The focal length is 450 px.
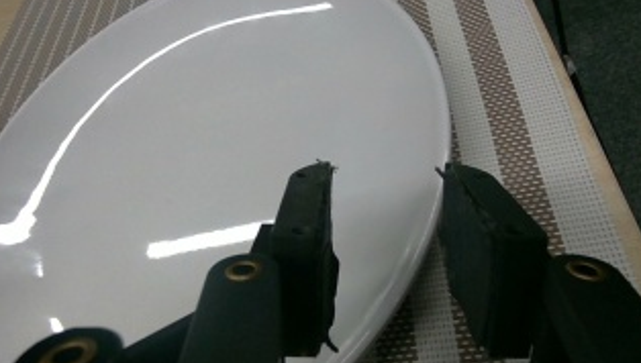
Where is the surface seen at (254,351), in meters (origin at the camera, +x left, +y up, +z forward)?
(0.008, -0.021, 0.055)

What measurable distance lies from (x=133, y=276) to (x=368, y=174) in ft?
0.308

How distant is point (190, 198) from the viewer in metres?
0.175

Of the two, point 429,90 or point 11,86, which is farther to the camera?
point 11,86

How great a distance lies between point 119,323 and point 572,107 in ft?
0.548

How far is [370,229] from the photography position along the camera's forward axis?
0.423 ft

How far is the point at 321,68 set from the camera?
0.591ft

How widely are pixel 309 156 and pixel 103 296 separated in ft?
0.296

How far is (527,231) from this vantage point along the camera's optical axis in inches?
2.71

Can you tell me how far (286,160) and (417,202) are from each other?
0.065 meters

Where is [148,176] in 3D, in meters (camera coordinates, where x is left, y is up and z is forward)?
(0.071, 0.002, 0.188)

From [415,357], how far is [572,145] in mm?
81

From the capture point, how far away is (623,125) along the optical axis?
2.431 feet

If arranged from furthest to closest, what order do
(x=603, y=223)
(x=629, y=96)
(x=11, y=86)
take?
(x=629, y=96) → (x=11, y=86) → (x=603, y=223)

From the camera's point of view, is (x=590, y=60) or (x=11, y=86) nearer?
(x=11, y=86)

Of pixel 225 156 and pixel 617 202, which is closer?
pixel 617 202

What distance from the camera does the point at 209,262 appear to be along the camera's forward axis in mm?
155

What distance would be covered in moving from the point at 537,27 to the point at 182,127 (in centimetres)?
14.9

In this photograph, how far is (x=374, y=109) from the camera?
0.160 metres

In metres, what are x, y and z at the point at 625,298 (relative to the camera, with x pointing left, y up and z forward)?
(-0.043, -0.016, 0.059)

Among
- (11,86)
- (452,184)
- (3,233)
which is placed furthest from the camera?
(11,86)

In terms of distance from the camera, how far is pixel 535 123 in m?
0.142

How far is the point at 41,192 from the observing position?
0.202 metres
